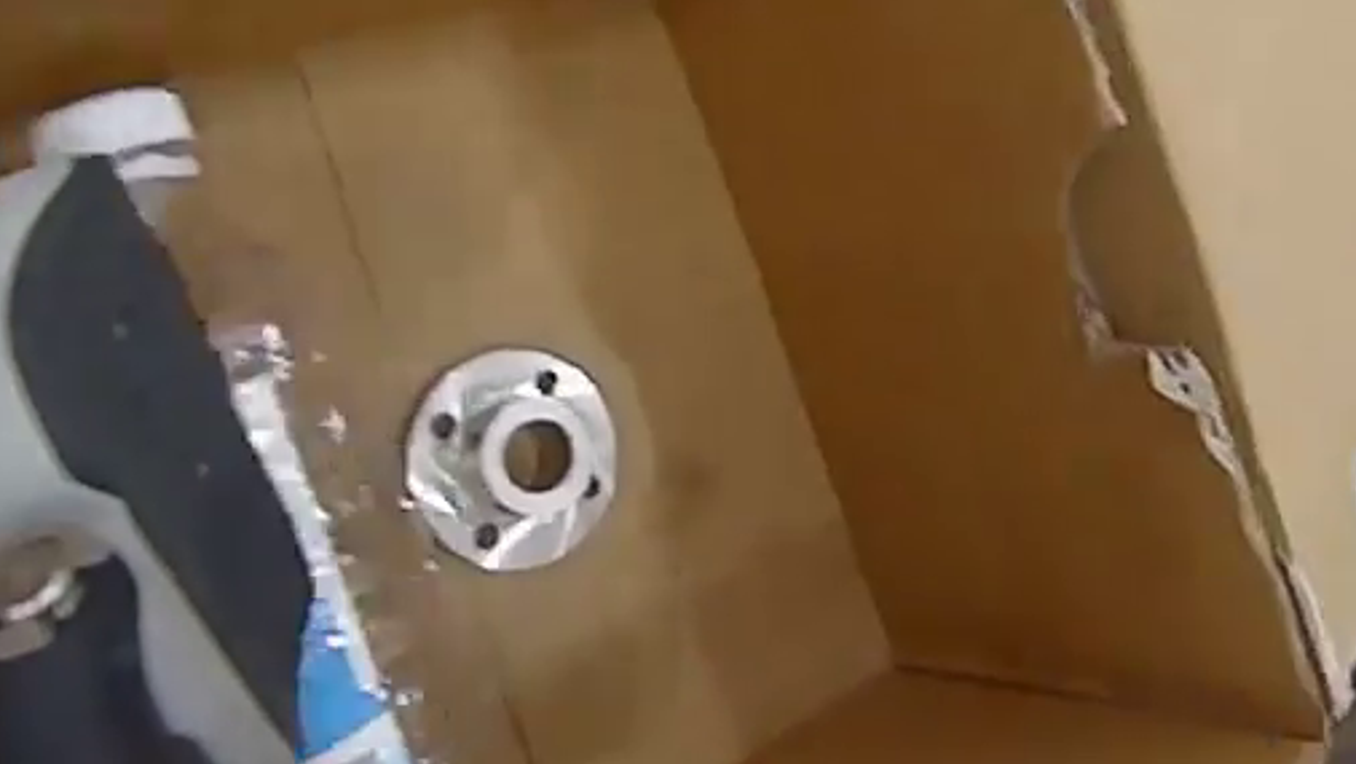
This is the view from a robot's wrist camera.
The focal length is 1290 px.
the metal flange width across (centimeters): 5
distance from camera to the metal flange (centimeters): 33
